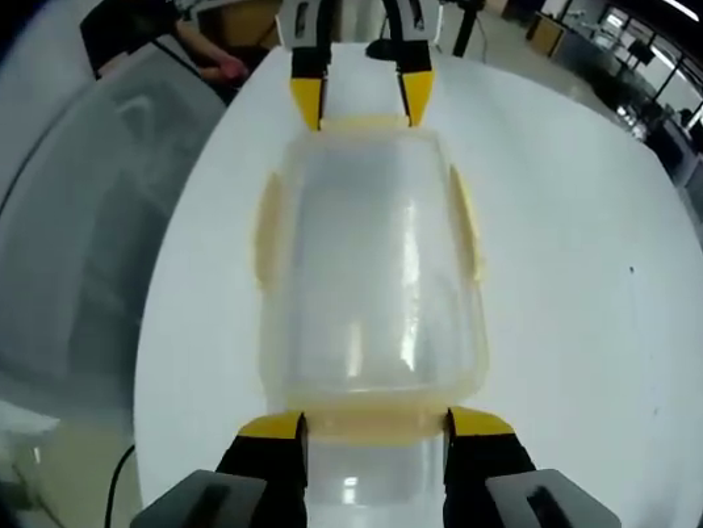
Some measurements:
real distance the surface at (225, 262) to the surface at (175, 214) ... 3.8 inches
the surface at (225, 262) depth value ... 9.2 inches
camera-to-surface at (597, 393) distance ... 7.0 inches
estimated depth of the surface at (490, 151) ... 12.0 inches
the surface at (373, 457) → the surface at (578, 285) length ... 10.6 inches
